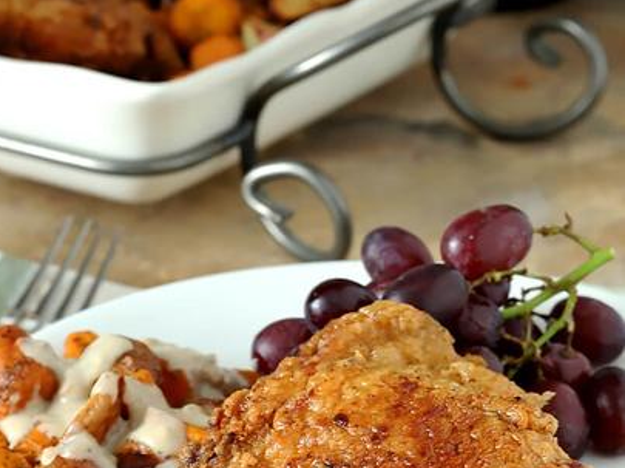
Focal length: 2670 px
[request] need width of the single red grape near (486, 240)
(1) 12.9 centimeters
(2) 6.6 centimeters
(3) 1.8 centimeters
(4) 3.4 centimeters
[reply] 3
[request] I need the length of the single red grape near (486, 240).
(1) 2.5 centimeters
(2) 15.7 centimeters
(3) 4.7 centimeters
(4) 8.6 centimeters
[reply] 1
